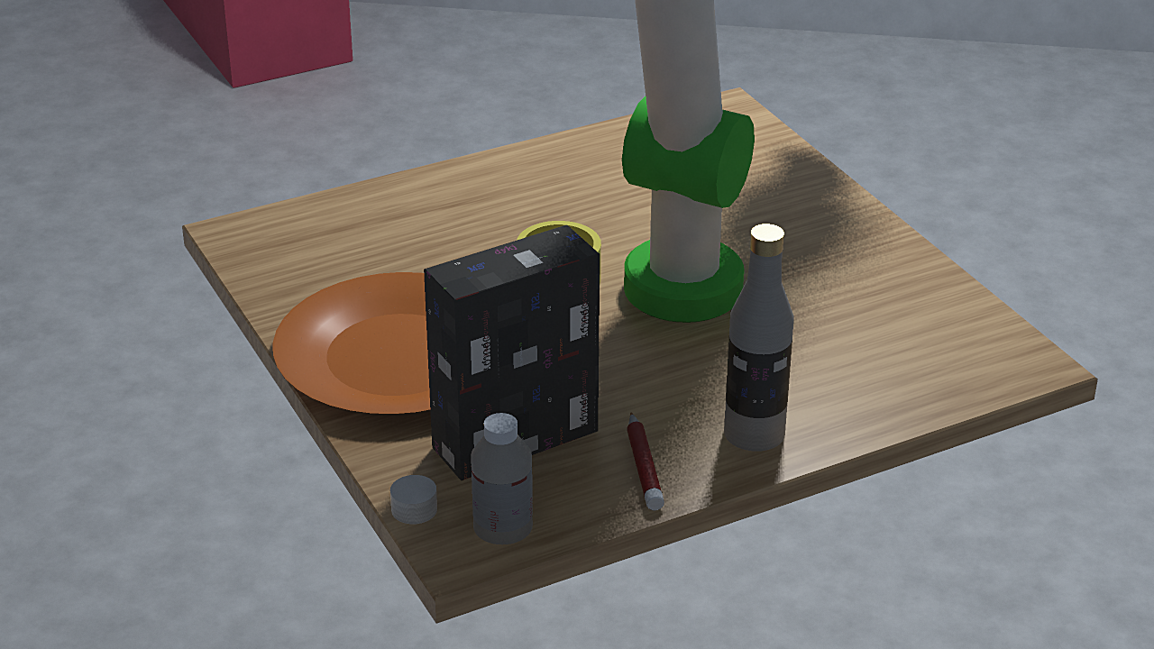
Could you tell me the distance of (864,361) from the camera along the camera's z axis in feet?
6.944

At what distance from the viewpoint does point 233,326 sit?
143.01 inches

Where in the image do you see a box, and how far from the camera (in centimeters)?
(514, 343), 189.9 centimeters

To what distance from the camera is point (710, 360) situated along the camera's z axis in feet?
6.946

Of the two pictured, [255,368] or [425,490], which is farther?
[255,368]

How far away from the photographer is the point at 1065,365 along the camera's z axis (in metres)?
2.111

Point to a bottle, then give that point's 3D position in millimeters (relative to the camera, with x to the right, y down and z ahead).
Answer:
(759,349), at (171, 23, 1924)

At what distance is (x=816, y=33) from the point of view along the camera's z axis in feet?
15.059

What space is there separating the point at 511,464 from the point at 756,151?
0.774m

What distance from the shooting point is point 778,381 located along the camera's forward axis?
1951 millimetres

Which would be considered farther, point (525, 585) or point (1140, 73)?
point (1140, 73)

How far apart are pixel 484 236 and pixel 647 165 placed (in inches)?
11.29

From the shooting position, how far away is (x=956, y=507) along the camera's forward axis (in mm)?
3227

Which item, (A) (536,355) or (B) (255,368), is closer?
(A) (536,355)

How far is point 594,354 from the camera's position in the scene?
1961 mm

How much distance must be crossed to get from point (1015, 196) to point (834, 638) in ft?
4.386

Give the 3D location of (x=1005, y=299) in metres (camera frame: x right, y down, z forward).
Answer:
(0.775, -0.045, 3.711)

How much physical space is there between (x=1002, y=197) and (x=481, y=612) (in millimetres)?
1534

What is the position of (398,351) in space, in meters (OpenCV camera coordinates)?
(-0.185, 0.027, 2.122)
